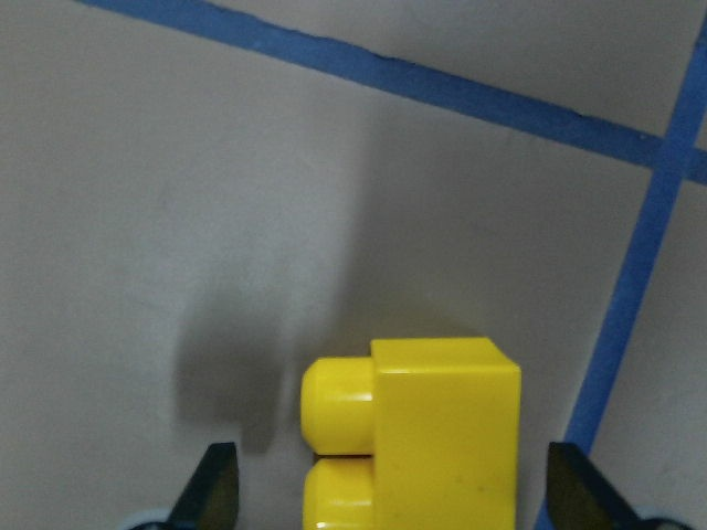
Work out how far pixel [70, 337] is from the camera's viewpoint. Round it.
about 16 centimetres
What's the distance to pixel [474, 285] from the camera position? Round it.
about 16 centimetres
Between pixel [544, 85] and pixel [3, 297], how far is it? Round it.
about 17 centimetres
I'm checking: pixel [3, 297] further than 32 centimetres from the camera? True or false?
false
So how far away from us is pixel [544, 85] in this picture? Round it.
about 15 centimetres
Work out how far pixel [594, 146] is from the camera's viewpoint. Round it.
about 16 centimetres
